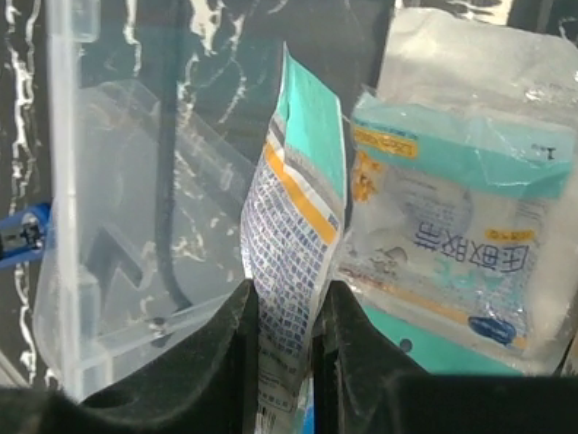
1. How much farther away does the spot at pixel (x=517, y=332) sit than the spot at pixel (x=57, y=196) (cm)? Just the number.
3.1
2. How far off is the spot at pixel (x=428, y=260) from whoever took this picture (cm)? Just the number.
18.3
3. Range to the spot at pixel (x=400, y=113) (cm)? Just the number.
17.5
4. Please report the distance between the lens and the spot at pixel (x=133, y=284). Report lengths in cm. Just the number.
16.3
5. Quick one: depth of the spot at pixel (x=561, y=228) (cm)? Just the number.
15.8
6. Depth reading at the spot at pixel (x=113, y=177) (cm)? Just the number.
14.6
